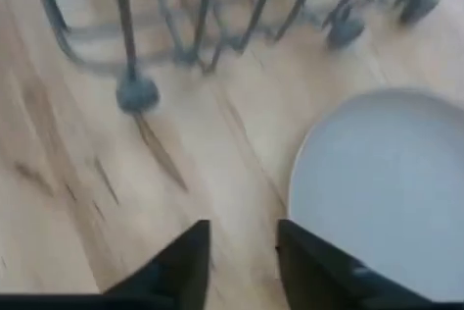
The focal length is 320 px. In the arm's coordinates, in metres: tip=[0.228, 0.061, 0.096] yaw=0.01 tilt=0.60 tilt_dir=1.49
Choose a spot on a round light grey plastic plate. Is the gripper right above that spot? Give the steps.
Round light grey plastic plate: pixel (406, 188)
Spot straight below the gripper: (220, 238)
Offset right in the picture ≈ 0.139 m
Offset up in the picture ≈ 0.037 m
Picture right, in the arm's axes = (cos(yaw), sin(yaw)) = (cos(0.01), sin(0.01)) = (1.000, 0.010)
Picture up, in the arm's axes = (-sin(yaw), cos(yaw)) = (-0.010, 1.000)
Move = offset right * picture right + offset up * picture up = 0.139 * (1.000, 0.010) + 0.037 * (-0.010, 1.000) = (0.139, 0.038) m
Target = tip + move = (0.228, 0.061) + (0.139, 0.038) = (0.367, 0.099) m
Distance to move = sqrt(0.139^2 + 0.038^2) = 0.144 m
Lined up (within 0.02 m)? 0.144 >= 0.02, so no
